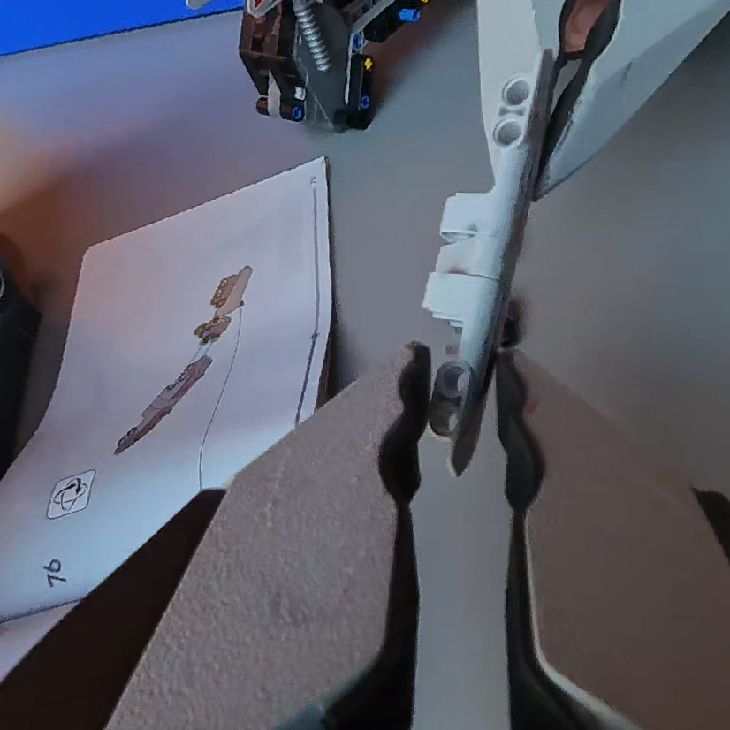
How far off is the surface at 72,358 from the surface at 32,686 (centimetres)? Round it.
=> About 27 cm
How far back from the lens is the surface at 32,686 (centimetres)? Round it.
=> About 7 cm
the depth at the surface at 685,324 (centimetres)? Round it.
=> About 21 cm
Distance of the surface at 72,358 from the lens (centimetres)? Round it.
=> About 33 cm
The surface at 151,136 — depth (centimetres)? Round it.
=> About 42 cm
